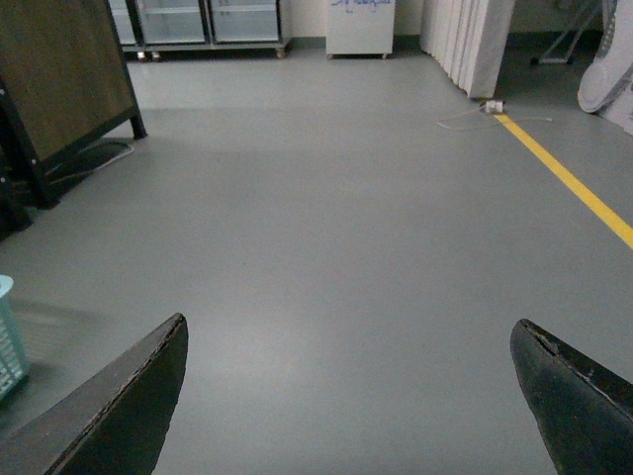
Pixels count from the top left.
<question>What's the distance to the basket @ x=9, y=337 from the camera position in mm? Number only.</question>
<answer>645</answer>
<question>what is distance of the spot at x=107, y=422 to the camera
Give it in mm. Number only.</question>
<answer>67</answer>
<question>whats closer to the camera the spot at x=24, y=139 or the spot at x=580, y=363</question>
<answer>spot at x=580, y=363</answer>
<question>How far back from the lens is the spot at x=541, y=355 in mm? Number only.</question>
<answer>87</answer>
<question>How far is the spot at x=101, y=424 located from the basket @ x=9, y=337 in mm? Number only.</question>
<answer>759</answer>
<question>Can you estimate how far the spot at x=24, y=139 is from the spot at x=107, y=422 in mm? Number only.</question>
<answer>1412</answer>
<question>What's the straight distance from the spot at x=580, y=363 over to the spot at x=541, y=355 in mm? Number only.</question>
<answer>8</answer>
